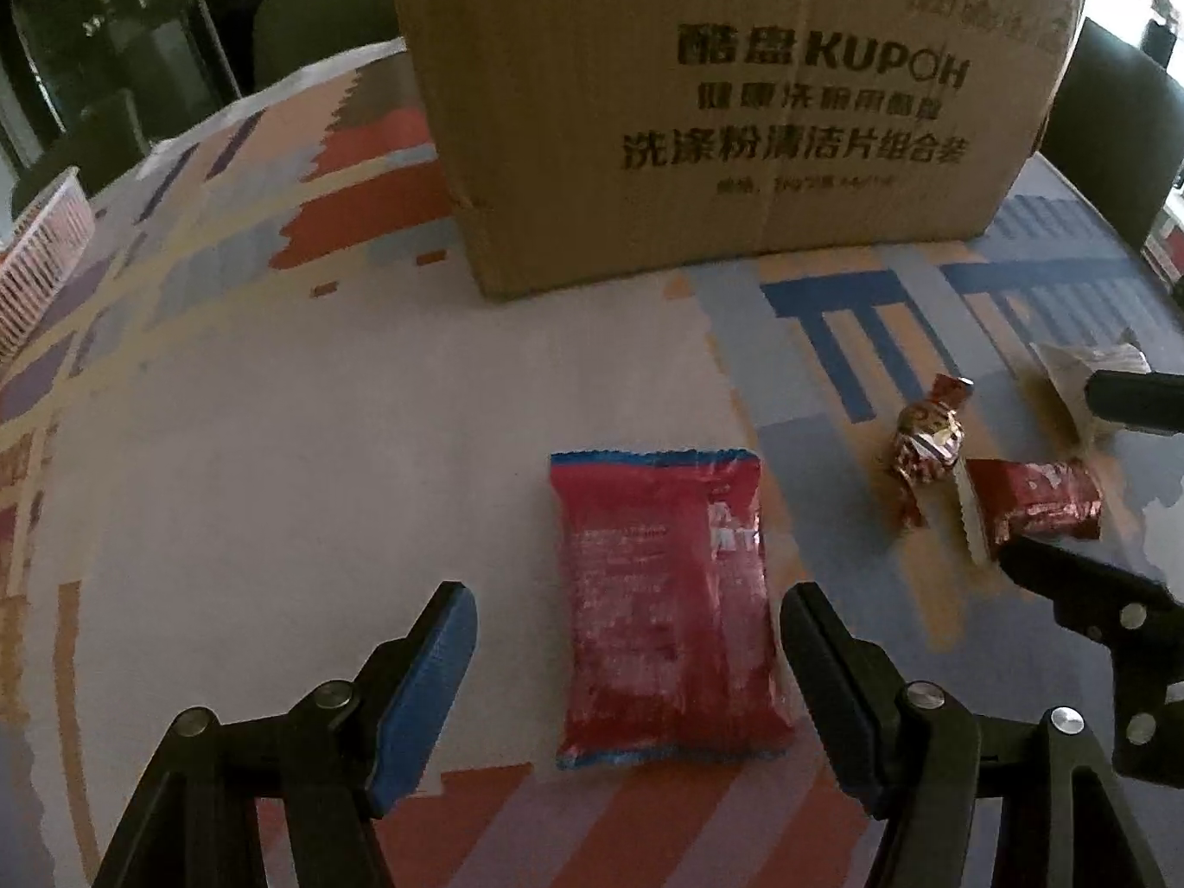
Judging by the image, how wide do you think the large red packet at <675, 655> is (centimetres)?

4.6 cm

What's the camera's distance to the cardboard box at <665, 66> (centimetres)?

11.3 cm

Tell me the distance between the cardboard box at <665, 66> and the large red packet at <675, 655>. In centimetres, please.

14.7 cm

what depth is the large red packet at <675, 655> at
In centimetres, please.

11.2 cm

